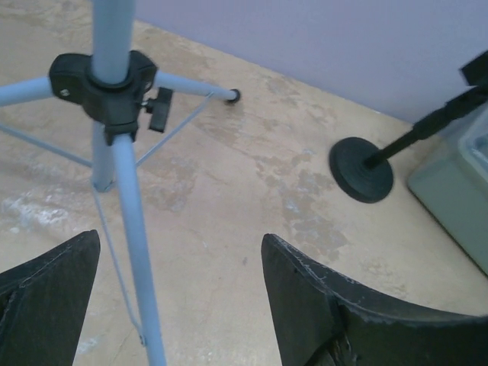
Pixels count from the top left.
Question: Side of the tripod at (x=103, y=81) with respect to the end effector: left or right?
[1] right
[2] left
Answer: [2]

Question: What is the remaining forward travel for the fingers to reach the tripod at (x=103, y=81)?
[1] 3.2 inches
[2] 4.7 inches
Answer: [1]

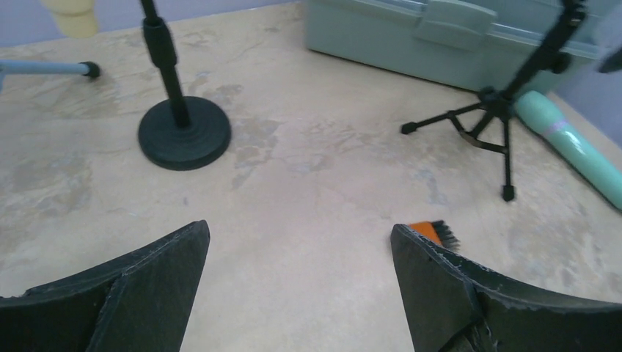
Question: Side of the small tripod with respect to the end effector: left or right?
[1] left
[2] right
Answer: [2]

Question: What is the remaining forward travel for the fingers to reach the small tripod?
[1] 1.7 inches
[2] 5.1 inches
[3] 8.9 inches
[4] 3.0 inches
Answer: [3]

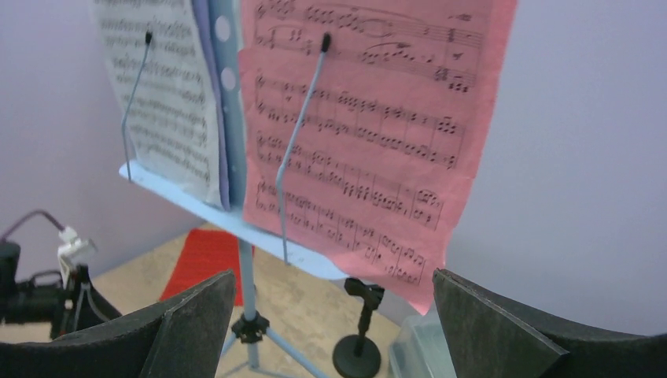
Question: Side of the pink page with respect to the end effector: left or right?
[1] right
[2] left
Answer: [1]

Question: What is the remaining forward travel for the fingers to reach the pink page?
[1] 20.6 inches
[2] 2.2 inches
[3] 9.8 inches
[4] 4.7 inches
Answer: [4]

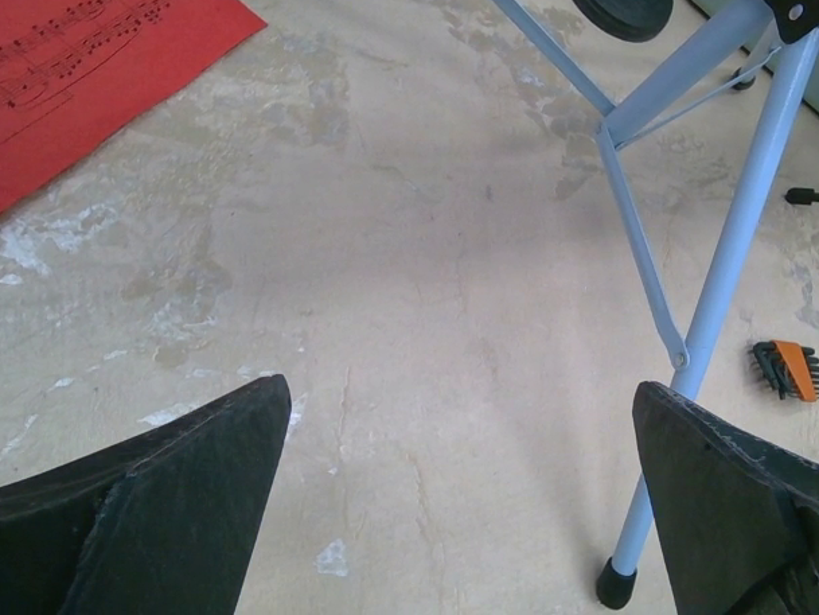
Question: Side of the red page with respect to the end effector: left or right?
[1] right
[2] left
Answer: [2]

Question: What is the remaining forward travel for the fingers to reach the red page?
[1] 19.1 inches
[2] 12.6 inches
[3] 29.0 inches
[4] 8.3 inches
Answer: [4]

